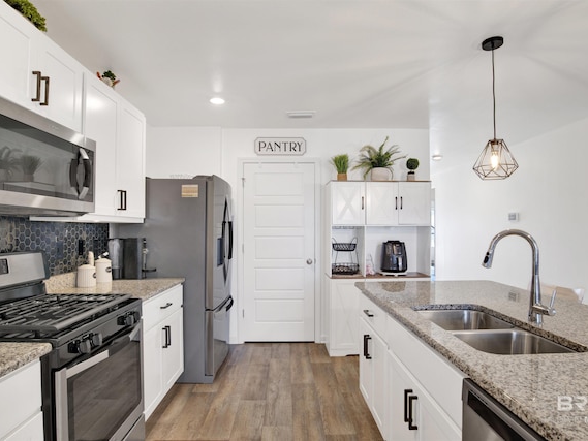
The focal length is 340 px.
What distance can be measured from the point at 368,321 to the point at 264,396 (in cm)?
113

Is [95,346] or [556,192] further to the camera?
[556,192]

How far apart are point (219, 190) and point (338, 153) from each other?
1.59 m

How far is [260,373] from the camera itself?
10.1 feet

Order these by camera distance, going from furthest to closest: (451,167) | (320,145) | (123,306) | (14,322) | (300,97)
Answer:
(451,167) → (320,145) → (300,97) → (123,306) → (14,322)

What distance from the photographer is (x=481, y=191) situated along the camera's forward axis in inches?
221

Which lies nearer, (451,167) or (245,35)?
(245,35)

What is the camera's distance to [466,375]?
1049mm

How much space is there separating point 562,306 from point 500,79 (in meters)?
1.77

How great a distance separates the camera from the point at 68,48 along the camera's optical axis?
220cm

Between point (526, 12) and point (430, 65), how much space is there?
66cm

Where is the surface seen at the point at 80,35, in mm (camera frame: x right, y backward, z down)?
(-1276, -2024, -1103)

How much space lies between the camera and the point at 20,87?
57.2 inches

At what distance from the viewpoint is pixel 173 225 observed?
9.24 ft

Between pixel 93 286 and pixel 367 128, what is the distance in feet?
10.3

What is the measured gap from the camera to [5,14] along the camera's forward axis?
53.7 inches

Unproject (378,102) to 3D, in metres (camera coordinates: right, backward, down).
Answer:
(0.78, -3.11, -1.08)

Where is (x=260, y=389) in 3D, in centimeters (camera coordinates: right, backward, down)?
(-27, -276, 138)

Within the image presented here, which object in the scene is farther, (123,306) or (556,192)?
(556,192)

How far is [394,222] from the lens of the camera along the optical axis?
3.61 metres

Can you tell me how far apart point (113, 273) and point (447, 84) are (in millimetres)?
3067

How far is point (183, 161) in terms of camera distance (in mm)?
3842

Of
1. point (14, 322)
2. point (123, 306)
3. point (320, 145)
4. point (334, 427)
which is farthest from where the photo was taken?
point (320, 145)
